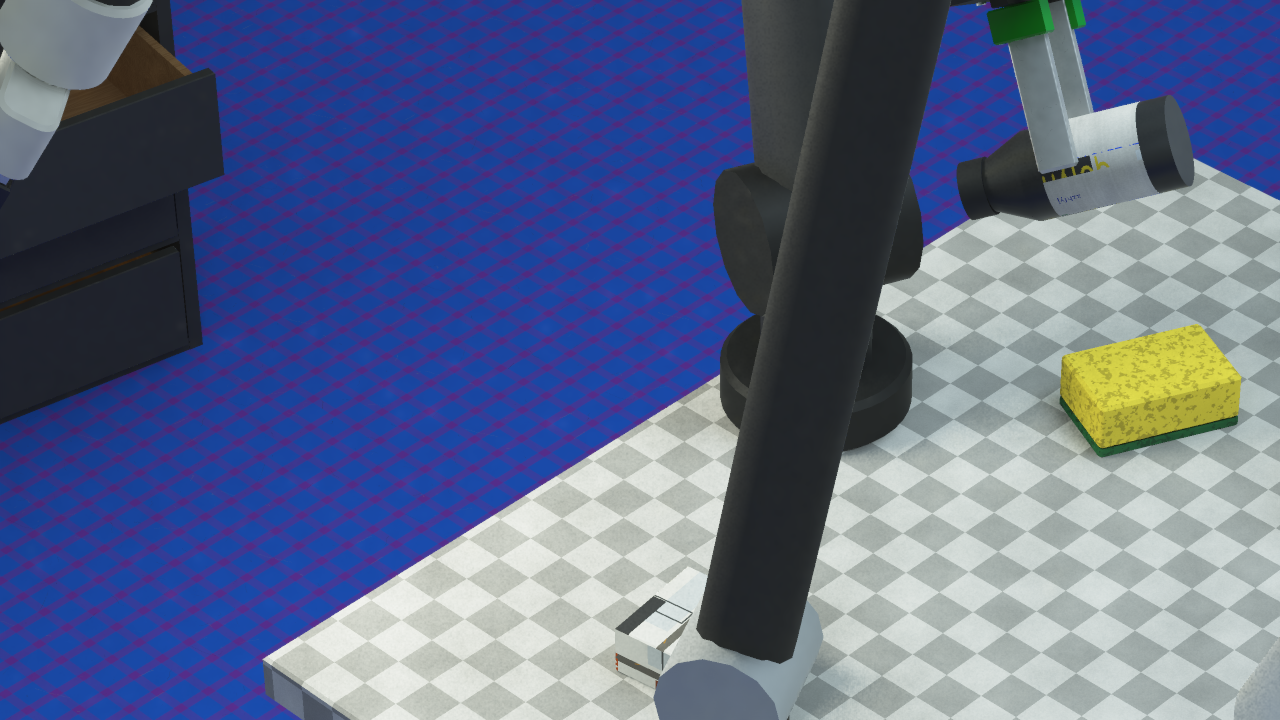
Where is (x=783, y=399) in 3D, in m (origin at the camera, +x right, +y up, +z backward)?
(0.070, -0.019, -2.090)

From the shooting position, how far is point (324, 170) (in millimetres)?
4311

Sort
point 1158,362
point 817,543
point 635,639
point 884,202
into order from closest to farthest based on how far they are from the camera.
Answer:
point 884,202
point 817,543
point 635,639
point 1158,362

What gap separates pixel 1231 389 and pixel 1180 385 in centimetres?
3.3

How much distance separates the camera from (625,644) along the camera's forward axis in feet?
7.801

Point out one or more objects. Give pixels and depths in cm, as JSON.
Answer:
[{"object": "bottle", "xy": [1101, 174], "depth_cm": 212.7}]

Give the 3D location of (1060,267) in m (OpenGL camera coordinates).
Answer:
(0.264, 0.058, -2.699)

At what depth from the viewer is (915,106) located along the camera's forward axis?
6.500 ft

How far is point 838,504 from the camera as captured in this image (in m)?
2.511

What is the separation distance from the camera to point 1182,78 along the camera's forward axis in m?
4.420

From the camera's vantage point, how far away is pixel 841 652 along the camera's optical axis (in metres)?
2.404

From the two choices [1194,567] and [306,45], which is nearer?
[1194,567]

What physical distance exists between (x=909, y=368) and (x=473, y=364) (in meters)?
1.515

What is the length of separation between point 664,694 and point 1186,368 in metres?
0.488

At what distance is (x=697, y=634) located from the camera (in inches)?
87.16

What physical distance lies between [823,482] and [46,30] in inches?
17.46

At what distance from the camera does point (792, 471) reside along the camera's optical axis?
2115mm
